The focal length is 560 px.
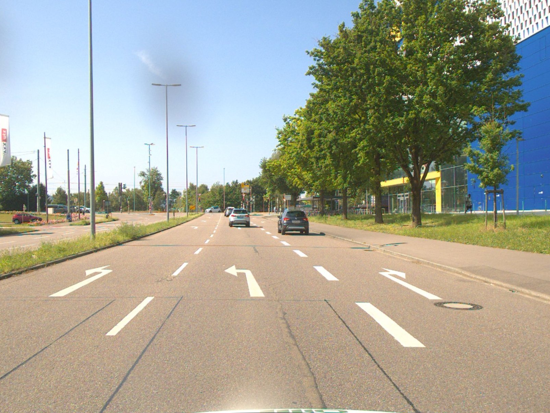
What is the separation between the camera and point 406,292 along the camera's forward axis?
34.0 ft

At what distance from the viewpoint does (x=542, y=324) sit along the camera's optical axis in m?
7.55

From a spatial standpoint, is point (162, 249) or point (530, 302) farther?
point (162, 249)

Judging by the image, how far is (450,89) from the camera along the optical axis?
33.5 meters

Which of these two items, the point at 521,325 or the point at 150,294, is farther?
the point at 150,294

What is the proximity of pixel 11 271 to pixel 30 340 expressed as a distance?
6749 mm

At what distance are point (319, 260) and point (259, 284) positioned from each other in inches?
223

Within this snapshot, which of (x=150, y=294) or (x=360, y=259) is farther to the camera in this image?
(x=360, y=259)

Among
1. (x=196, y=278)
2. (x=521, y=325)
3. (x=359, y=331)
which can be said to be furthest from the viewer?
(x=196, y=278)

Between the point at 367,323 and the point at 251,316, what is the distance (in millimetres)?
1576

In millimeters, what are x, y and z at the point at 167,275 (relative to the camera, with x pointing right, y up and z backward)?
(-2409, -1469, -12392)

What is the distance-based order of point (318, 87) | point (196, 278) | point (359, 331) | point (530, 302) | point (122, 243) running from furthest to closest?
1. point (318, 87)
2. point (122, 243)
3. point (196, 278)
4. point (530, 302)
5. point (359, 331)

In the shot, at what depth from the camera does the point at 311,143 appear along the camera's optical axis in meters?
44.0

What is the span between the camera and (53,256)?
1525 cm

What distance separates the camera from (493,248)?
18.2 meters

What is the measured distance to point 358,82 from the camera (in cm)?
3254

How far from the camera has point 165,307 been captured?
27.8 feet

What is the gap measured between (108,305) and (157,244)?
13804 millimetres

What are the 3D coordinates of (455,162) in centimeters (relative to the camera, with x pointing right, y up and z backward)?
(1472, 341, -4516)

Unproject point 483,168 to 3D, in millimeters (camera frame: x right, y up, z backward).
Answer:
(9645, 1671, -25686)

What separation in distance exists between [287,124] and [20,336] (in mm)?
62377

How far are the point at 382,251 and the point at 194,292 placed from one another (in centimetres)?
1213

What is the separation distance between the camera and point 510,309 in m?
8.62
